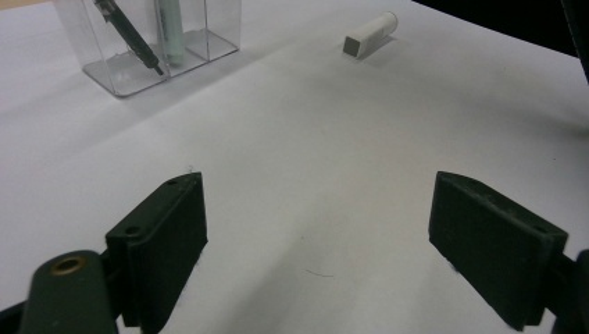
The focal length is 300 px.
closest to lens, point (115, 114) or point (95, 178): point (95, 178)
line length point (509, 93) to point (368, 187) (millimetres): 228
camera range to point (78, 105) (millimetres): 214
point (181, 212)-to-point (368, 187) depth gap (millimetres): 121
